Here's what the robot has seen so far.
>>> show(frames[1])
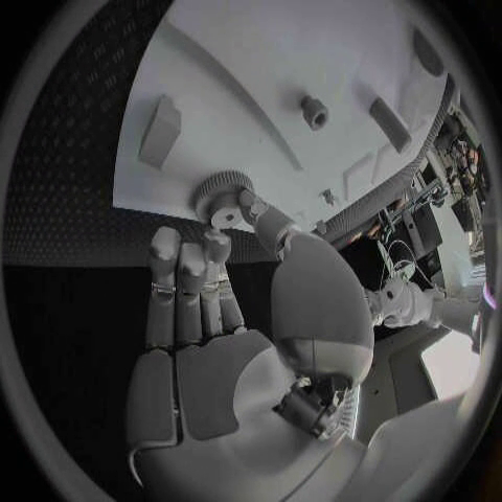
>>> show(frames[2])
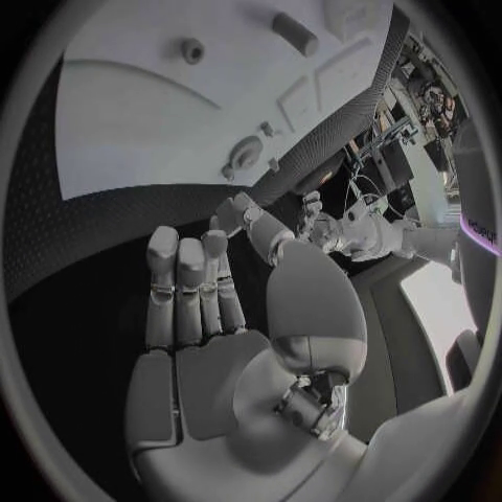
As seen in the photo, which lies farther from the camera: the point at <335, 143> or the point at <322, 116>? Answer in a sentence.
Of the two, the point at <335, 143> and the point at <322, 116>, the farther is the point at <335, 143>.

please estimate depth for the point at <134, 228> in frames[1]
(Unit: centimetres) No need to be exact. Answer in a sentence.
From the lens, the point at <134, 228> in frames[1] is about 13 cm away.

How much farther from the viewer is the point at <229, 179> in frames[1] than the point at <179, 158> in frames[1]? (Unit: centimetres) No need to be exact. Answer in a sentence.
Subtracting the depth of the point at <179, 158> in frames[1] from that of the point at <229, 179> in frames[1] gives 3 cm.

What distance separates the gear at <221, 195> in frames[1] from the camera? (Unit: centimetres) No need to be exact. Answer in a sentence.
Relative to the camera, the gear at <221, 195> in frames[1] sits at a depth of 12 cm.

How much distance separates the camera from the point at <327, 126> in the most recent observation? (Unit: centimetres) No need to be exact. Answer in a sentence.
The point at <327, 126> in the most recent observation is at a depth of 29 cm.

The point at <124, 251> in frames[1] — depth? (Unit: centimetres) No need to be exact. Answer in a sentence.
The estimated depth of the point at <124, 251> in frames[1] from the camera is 15 cm.

